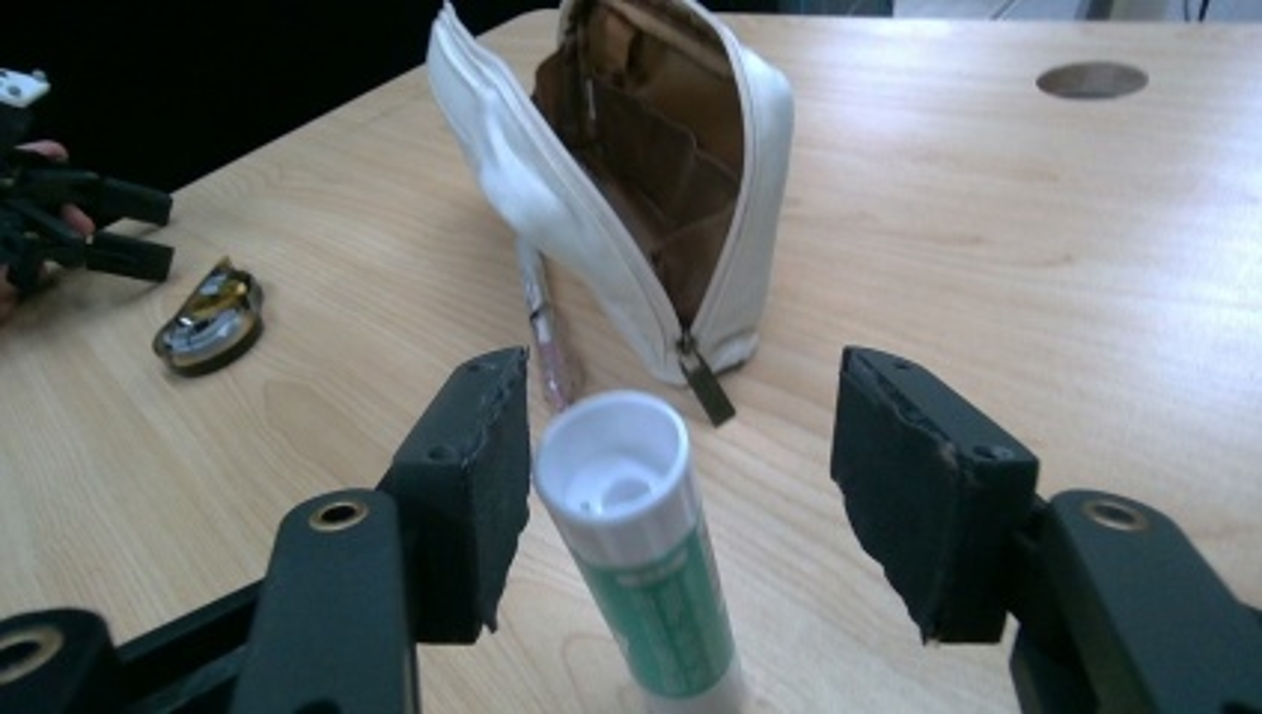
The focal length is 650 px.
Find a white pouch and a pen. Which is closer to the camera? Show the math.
White pouch: at (629, 165), depth ≈ 33.1 cm
Pen: at (558, 367), depth ≈ 25.2 cm
Depths: 25.2 < 33.1
Answer: pen
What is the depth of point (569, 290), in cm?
30.4
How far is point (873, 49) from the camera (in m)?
0.44
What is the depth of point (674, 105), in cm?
27.0
